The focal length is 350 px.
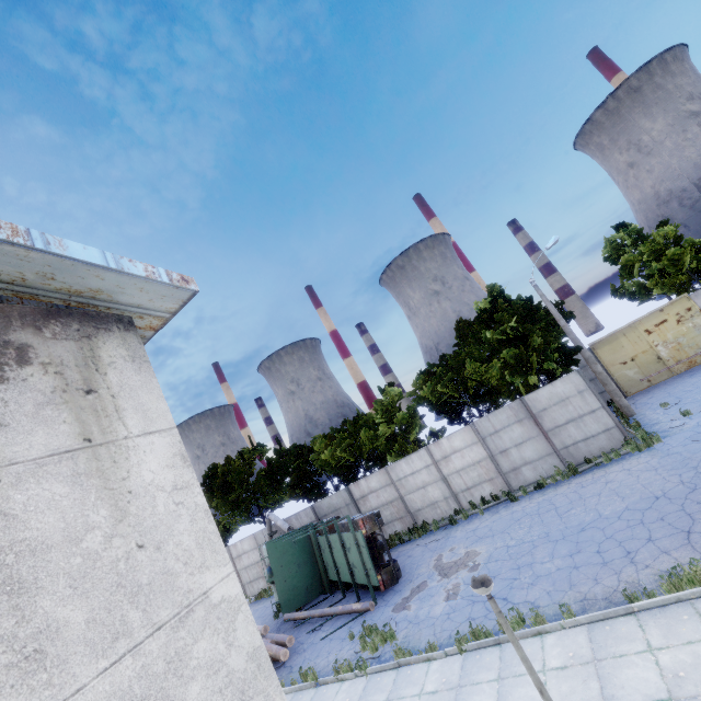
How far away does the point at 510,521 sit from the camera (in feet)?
46.8

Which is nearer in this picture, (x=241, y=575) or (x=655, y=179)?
(x=241, y=575)

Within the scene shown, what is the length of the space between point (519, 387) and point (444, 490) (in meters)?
6.96

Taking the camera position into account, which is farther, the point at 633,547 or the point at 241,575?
the point at 241,575

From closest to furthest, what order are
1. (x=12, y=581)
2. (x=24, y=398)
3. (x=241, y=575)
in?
(x=12, y=581) → (x=24, y=398) → (x=241, y=575)

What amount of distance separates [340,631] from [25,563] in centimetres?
1458

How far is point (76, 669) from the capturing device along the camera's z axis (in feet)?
6.59

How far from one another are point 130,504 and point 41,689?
103 cm

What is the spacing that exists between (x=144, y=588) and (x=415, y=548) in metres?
17.2

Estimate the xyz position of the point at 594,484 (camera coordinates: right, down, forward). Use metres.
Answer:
(9.39, 5.17, 13.50)

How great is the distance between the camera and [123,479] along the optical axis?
9.01 ft

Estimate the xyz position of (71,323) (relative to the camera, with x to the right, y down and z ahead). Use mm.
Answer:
(-2470, -238, 3105)

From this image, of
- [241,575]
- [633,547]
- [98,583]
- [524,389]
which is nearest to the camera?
[98,583]

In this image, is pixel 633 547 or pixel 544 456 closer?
pixel 633 547

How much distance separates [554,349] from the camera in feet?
61.3

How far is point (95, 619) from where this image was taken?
2189 millimetres

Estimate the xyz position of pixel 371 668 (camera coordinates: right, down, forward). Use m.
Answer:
(0.60, 8.96, 9.87)

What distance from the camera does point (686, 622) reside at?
6.50 metres

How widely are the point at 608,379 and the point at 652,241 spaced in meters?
17.3

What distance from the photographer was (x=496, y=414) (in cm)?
1775

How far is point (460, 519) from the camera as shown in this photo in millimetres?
17453

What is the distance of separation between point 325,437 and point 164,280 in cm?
2270

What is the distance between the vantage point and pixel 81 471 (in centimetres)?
256
